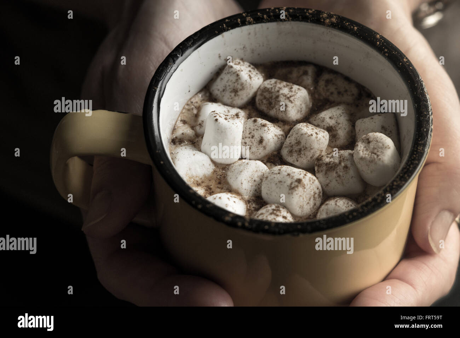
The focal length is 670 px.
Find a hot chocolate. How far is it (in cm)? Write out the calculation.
Position in the image: (283, 142)
Opposite edges: (171, 134), (398, 149)
Apparent size = √((398 − 171)² + (149 − 134)²) = 227 px
Real size ≈ 7.1 cm
Depth = focal length × real size / apparent size = 670 × 7.1 / 227 = 21.0 cm
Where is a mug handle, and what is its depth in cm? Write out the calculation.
Position in the image: (92, 144)
Opposite edges: (52, 175), (142, 126)
Apparent size = √((142 − 52)² + (175 − 126)²) = 102 px
Real size ≈ 3.1 cm
Depth = focal length × real size / apparent size = 670 × 3.1 / 102 = 20.4 cm
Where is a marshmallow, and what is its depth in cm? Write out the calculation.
Position in the image: (292, 189)
Opposite edges: (264, 177), (320, 202)
Apparent size = √((320 − 264)² + (202 − 177)²) = 61 px
Real size ≈ 1.8 cm
Depth = focal length × real size / apparent size = 670 × 1.8 / 61 = 19.8 cm
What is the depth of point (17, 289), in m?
0.308
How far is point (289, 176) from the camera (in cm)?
19.8
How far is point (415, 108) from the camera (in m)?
0.193
